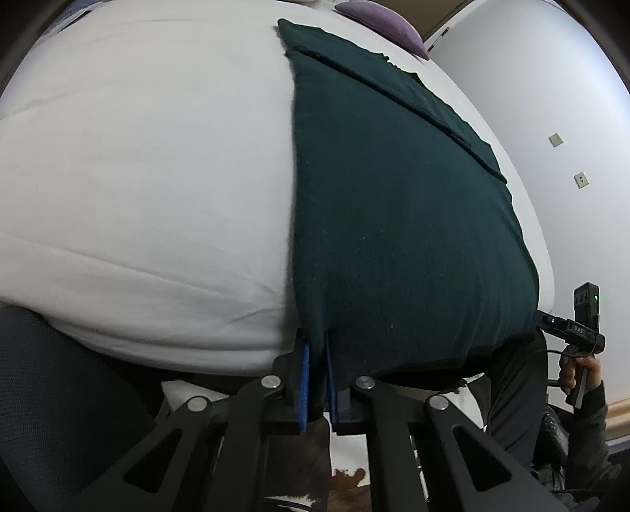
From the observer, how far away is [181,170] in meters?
0.104

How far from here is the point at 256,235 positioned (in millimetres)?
114

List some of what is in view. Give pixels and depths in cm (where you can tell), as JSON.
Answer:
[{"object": "white bed", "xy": [149, 177], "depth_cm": 9.4}, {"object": "purple pillow", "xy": [384, 26]}]

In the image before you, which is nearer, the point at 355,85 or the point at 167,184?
the point at 167,184

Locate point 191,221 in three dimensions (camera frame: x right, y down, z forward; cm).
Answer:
(-5.8, -2.3, 10.0)

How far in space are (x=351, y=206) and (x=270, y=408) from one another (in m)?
0.120

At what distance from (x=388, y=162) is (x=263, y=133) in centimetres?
10.2

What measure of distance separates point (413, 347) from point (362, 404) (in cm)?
9.4

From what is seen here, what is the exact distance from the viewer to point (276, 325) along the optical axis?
110mm

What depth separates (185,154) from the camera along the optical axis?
4.20 inches

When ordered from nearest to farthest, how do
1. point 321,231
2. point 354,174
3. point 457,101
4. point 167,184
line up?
point 167,184 < point 321,231 < point 354,174 < point 457,101

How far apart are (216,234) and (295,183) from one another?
0.183 feet

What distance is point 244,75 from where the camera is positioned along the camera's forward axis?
0.148 m

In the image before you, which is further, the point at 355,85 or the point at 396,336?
the point at 355,85

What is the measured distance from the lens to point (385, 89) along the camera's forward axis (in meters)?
0.228

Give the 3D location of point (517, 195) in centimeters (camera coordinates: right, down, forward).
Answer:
(59.4, -22.6, 50.6)

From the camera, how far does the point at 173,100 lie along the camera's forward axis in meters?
0.111

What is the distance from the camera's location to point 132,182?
3.50 inches
